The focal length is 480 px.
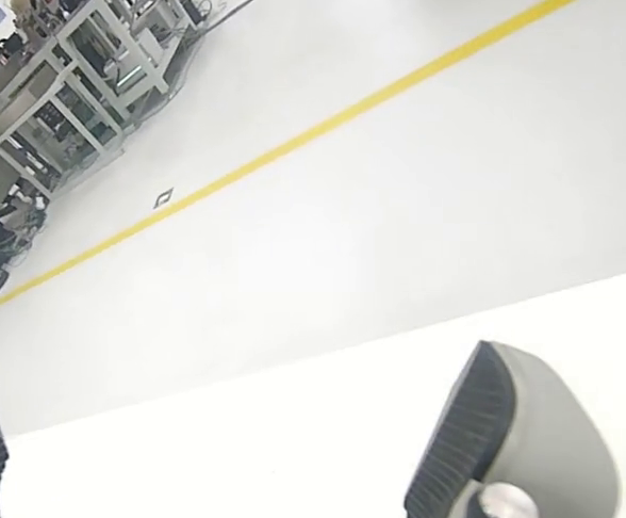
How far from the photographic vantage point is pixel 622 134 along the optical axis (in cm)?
139.5

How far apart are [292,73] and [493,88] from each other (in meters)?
1.274

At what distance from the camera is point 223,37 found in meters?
3.905

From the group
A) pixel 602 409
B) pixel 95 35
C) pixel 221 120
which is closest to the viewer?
pixel 602 409

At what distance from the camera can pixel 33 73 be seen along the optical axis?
3501mm

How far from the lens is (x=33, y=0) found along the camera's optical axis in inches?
135.30

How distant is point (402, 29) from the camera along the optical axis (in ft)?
7.765

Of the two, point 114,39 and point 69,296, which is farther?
point 114,39

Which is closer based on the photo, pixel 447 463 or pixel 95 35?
pixel 447 463

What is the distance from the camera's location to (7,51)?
3621 mm

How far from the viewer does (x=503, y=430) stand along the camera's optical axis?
0.085m

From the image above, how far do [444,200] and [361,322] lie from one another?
44.1cm

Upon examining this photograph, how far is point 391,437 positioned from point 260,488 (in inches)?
4.33

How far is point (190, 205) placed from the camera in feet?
7.862

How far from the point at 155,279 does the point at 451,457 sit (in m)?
2.135

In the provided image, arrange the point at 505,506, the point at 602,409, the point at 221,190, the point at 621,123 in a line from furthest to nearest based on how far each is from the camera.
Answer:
1. the point at 221,190
2. the point at 621,123
3. the point at 602,409
4. the point at 505,506

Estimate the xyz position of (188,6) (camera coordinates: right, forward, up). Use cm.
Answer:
(-112.1, 434.4, 210.9)

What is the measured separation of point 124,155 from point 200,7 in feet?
5.741

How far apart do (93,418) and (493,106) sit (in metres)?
1.563

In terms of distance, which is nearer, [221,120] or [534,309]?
[534,309]

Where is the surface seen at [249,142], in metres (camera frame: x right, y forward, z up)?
(-0.346, 2.487, 0.559)

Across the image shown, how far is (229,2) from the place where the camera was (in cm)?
435.8

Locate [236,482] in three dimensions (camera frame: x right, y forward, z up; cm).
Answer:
(-6.3, 36.6, -18.6)
